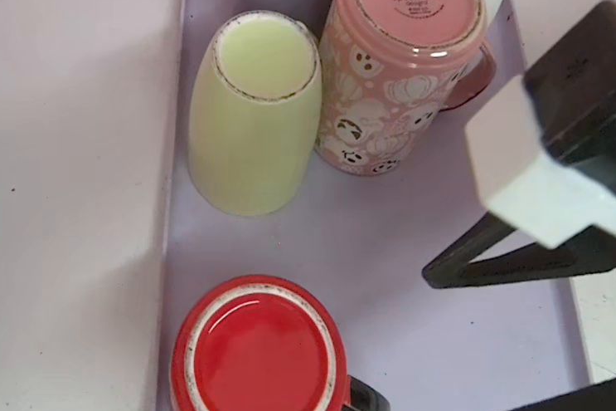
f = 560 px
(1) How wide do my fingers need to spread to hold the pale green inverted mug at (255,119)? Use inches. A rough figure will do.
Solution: 3 inches.
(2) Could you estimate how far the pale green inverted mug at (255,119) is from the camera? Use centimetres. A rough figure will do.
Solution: 29 centimetres.
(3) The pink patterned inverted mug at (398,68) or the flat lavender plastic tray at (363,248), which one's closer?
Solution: The pink patterned inverted mug.
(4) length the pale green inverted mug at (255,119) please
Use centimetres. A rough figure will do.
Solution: 12 centimetres.
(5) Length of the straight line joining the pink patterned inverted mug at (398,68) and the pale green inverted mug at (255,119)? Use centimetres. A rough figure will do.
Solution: 8 centimetres.
